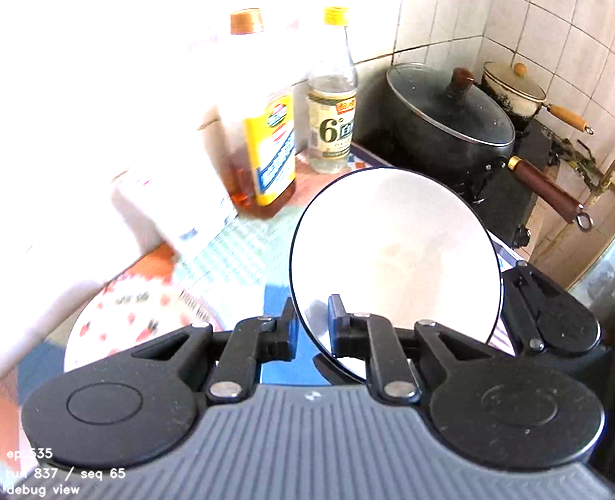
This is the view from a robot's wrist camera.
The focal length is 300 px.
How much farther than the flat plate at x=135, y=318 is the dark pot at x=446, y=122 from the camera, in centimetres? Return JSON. {"result_cm": 7.9}
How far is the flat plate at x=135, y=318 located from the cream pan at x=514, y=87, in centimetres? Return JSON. {"result_cm": 91.6}
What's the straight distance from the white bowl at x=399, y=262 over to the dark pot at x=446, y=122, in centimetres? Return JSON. {"result_cm": 30.9}
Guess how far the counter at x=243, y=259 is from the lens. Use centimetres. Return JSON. {"result_cm": 37.1}
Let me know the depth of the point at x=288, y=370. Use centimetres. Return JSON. {"result_cm": 30.1}
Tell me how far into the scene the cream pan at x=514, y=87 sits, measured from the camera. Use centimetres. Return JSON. {"result_cm": 54.4}
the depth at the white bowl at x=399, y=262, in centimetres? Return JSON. {"result_cm": 18.6}
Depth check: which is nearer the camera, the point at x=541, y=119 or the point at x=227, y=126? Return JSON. {"result": "point at x=227, y=126"}
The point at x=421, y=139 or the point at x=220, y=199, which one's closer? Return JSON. {"result": "point at x=220, y=199"}
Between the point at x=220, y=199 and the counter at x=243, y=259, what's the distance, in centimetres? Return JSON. {"result_cm": 8.1}
